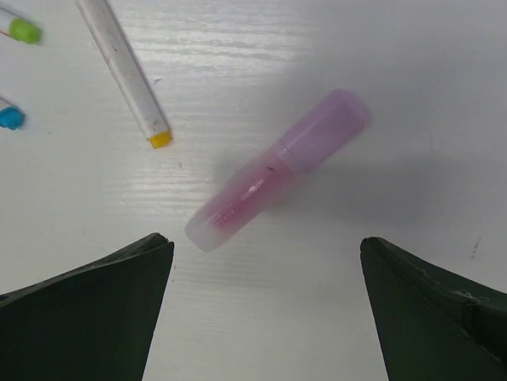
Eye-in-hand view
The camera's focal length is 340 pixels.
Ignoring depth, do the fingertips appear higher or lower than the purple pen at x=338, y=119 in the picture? Lower.
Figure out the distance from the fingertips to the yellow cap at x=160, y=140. 8.4 cm.
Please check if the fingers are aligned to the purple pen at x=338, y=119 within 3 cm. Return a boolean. False
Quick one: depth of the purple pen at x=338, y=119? 16.5 cm.
